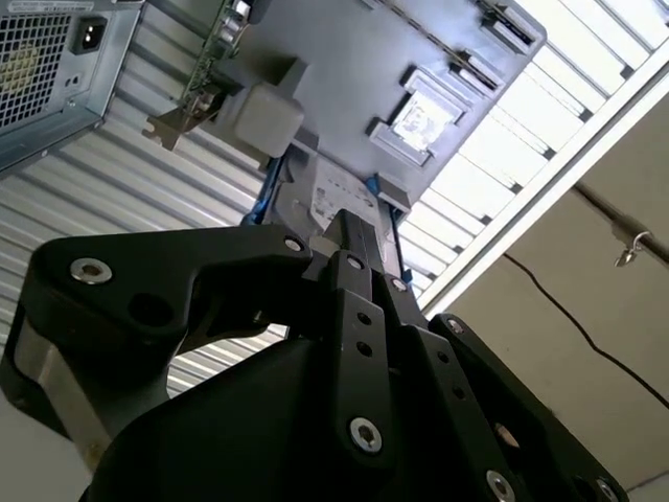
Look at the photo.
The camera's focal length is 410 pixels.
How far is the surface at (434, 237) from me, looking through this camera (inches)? 16.0 inches
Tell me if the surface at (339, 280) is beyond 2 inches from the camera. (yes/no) yes
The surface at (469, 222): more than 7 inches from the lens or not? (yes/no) yes
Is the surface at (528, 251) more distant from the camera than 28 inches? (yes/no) yes
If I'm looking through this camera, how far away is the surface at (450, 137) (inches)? 13.5 inches
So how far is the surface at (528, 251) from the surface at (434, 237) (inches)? 43.8 inches
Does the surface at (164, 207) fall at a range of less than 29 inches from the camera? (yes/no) yes
